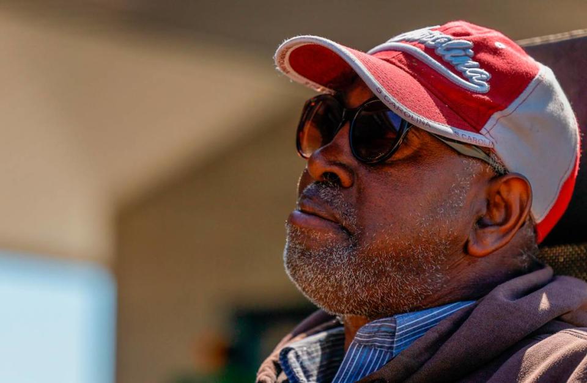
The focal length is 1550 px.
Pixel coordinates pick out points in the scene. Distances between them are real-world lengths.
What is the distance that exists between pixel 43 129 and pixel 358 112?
11049 millimetres

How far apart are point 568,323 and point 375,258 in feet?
1.87

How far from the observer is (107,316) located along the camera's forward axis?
17266 millimetres

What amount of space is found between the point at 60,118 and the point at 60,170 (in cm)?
137

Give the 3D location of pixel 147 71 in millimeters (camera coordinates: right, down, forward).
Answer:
(-1382, -1136, 14594)

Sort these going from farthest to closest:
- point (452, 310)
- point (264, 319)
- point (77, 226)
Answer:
point (77, 226) → point (264, 319) → point (452, 310)

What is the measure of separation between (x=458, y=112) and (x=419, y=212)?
0.28 metres

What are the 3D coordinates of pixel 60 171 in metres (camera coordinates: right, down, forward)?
(-2.41, -0.21, 16.00)

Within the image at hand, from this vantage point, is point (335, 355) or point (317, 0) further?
point (317, 0)

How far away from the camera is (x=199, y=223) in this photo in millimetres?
16609

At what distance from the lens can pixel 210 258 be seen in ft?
53.1

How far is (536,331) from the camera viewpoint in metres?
3.48

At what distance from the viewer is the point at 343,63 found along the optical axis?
14.3 ft

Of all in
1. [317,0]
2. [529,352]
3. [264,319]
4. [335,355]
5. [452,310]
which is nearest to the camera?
[529,352]

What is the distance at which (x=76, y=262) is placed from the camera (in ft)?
57.6

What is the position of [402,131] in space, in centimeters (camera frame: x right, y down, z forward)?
(28, -16, 397)

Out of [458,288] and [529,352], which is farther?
[458,288]

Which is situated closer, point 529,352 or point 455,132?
point 529,352

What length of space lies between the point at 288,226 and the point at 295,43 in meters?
0.52

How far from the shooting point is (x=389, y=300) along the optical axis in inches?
159

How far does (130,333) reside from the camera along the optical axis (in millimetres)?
16719

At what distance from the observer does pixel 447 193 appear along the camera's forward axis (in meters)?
4.06

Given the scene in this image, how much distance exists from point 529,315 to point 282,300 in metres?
11.2
